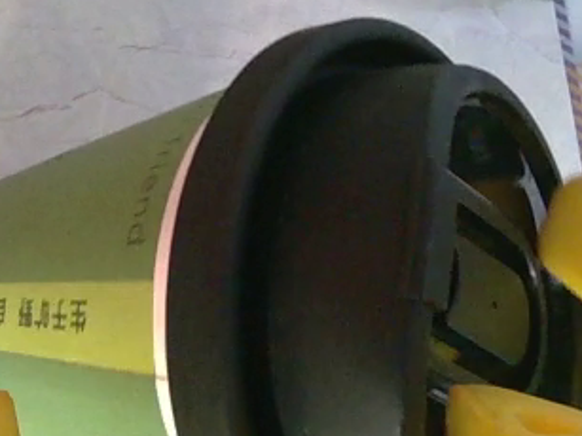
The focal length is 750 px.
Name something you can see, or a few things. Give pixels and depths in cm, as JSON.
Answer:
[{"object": "coffee", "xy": [192, 317], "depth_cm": 8.7}]

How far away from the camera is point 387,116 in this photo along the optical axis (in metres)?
0.092

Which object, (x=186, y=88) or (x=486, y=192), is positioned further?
(x=186, y=88)

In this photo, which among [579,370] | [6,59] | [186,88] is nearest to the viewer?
[579,370]

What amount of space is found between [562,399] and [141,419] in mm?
73

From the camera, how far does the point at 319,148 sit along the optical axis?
0.304 feet

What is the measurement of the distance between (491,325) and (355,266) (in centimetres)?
4.7

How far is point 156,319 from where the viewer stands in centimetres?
9.2

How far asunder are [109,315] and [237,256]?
0.025 metres

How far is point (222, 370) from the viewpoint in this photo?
0.085 m

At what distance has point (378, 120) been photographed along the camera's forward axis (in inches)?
3.62

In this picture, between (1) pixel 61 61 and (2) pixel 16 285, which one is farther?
(1) pixel 61 61

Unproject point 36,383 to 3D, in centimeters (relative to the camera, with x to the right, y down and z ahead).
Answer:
(-4.0, 2.6, 11.7)

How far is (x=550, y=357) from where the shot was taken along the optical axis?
0.131m

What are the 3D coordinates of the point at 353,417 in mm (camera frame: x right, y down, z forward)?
(6, 21, 83)

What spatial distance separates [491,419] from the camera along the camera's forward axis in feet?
0.274

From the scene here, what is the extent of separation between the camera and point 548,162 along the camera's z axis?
0.127 meters
